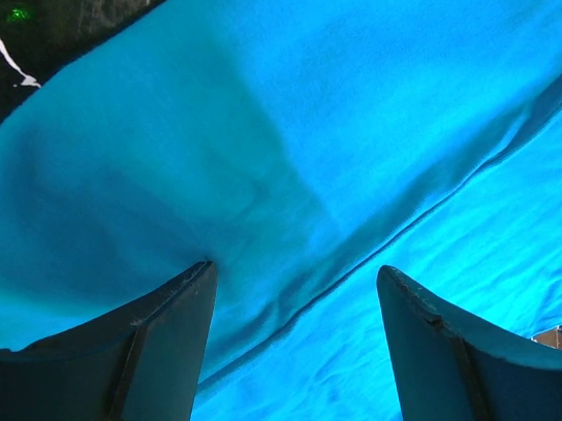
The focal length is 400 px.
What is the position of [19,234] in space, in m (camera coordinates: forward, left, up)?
(0.124, 0.078, -0.007)

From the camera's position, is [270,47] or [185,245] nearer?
[270,47]

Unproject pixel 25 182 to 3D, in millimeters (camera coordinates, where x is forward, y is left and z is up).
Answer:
(117, 72, 8)

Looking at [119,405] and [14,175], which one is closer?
[119,405]

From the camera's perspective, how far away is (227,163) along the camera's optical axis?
0.450 feet

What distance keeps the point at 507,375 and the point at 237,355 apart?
0.481 ft

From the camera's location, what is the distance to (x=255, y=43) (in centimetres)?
12.1

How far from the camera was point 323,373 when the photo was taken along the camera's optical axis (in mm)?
218

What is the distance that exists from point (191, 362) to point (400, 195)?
0.108m

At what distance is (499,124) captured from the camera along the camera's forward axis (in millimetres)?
172

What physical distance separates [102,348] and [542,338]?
0.349 meters

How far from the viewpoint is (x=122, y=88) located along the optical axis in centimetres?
11.4

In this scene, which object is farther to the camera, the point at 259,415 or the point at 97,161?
the point at 259,415

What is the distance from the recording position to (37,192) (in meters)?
0.120

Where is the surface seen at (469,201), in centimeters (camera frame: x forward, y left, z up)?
(19.1, -9.2, 0.4)

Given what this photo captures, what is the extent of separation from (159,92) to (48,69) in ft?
0.091

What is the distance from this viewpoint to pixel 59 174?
0.119 metres

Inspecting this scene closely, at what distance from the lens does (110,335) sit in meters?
0.080

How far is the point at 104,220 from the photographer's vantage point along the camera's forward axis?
13.1 cm

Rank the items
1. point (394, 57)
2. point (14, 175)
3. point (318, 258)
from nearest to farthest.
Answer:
1. point (14, 175)
2. point (394, 57)
3. point (318, 258)

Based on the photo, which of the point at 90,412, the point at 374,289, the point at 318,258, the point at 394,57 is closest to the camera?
the point at 90,412

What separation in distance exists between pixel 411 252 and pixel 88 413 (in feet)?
0.533

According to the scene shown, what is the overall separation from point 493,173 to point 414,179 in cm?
4.8
